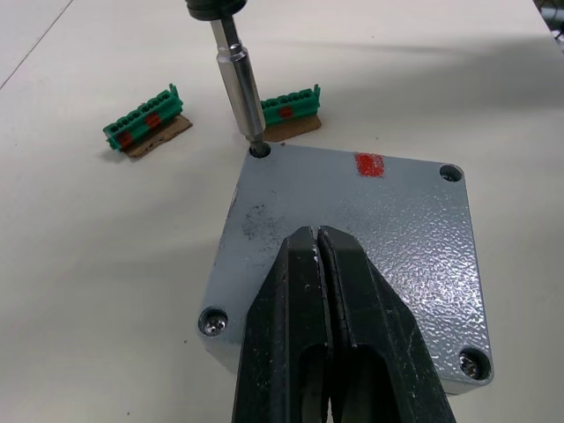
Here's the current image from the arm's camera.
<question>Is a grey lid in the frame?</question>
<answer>Yes.</answer>
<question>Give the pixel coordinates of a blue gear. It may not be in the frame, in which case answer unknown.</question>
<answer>unknown</answer>
